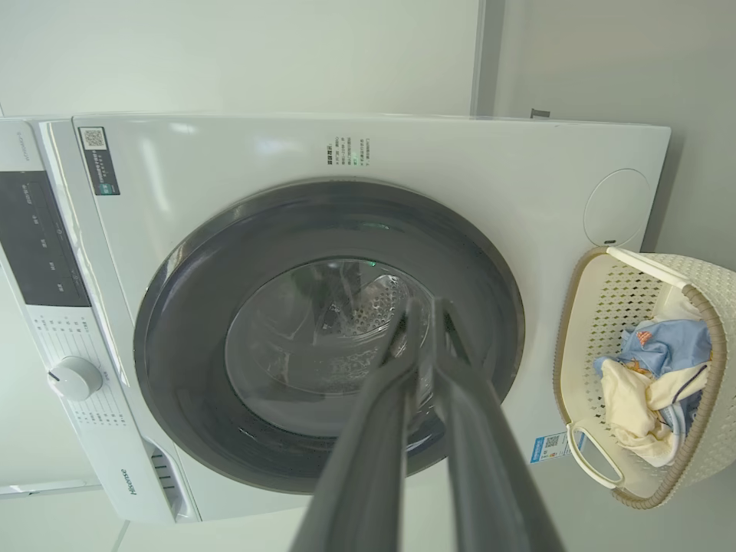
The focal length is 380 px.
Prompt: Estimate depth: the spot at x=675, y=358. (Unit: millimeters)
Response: 382

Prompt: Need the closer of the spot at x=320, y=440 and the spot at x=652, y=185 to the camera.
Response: spot at x=652, y=185

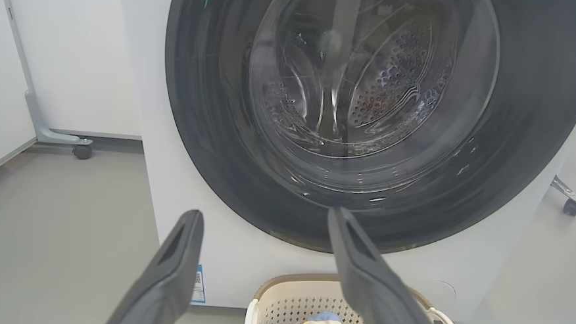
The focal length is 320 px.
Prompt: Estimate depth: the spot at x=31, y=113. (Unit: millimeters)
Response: 1016

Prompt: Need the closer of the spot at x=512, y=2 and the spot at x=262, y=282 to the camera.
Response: spot at x=512, y=2

